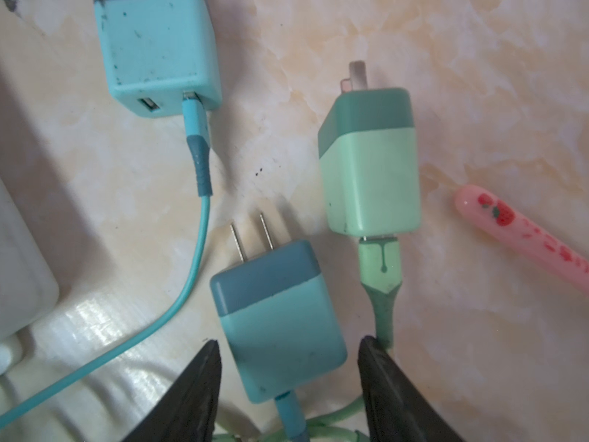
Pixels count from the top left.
1. What's the distance from my viewpoint to the surface at [260, 35]? No need to be exact. Reply in plain English.
Close to 5 inches.
2. Estimate the camera's range to the surface at [430, 18]. No need to be exact. Reply in plain English.
That's 5 inches.
3. How far off is the surface at [504, 349] from whoever took this picture? No need to be exact. Reply in plain English.
That's 5 inches.
